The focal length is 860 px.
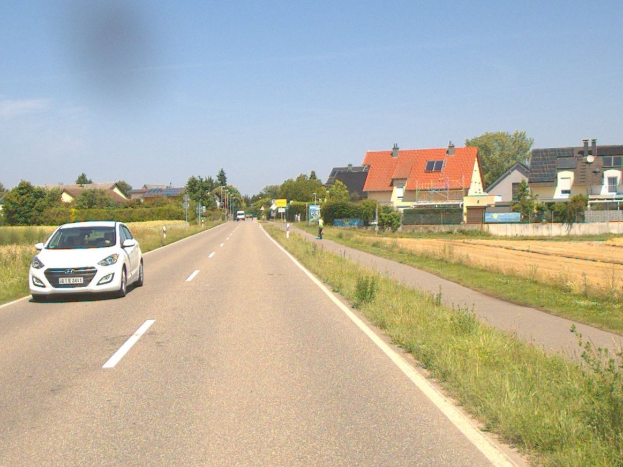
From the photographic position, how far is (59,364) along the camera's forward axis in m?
8.91

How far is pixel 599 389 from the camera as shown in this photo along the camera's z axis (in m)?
6.10

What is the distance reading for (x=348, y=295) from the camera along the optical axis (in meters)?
16.4

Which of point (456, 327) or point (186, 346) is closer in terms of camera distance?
point (186, 346)

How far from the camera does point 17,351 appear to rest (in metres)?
9.95

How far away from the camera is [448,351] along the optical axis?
878 cm

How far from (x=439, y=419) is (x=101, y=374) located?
3397 mm

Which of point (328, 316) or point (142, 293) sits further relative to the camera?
point (142, 293)

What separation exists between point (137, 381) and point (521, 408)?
3.45 meters

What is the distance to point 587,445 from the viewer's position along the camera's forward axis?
5.39 meters

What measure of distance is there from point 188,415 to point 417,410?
5.89 ft

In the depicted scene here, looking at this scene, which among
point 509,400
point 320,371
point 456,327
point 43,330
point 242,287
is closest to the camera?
point 509,400

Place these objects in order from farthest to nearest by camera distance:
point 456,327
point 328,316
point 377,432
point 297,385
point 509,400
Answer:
point 328,316 → point 456,327 → point 297,385 → point 509,400 → point 377,432

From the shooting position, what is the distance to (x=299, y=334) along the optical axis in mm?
11166

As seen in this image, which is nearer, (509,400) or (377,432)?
(377,432)

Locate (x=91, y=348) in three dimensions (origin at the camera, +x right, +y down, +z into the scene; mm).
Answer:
(-2557, 1280, 9990)

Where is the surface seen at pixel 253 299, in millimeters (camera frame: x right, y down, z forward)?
(-1078, 1159, 15956)

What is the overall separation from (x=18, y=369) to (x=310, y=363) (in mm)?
2960

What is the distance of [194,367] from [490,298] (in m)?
13.5

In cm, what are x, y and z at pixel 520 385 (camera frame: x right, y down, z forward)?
(173, 120, 728)

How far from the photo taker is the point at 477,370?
26.1 feet

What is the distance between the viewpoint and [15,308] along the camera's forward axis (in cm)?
1507

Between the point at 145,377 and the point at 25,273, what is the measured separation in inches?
567
